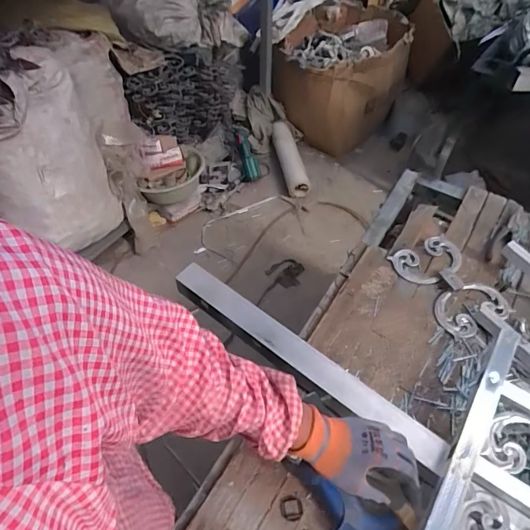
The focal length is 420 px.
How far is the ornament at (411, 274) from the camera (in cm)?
87.5
